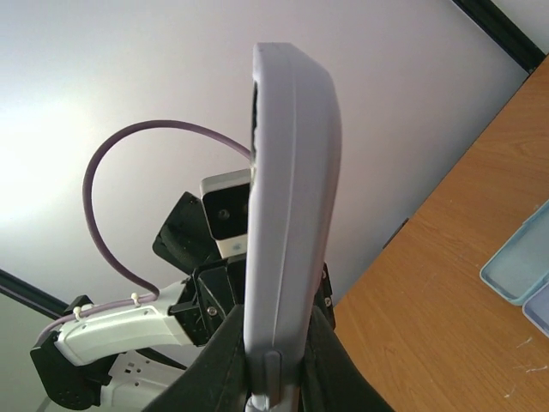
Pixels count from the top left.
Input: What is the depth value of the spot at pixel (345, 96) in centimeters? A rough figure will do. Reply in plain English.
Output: It's 69 centimeters away.
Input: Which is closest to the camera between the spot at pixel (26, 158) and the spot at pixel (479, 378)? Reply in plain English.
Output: The spot at pixel (479, 378) is in front.
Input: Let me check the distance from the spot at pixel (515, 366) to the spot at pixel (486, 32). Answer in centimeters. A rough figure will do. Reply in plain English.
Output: It comes to 62 centimeters.
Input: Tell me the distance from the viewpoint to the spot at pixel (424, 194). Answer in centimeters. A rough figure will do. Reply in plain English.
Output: 76 centimeters, roughly.
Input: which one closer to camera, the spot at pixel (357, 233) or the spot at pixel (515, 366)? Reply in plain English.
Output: The spot at pixel (515, 366) is the nearer one.
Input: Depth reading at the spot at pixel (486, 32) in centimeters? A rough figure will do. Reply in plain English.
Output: Roughly 66 centimeters from the viewpoint.
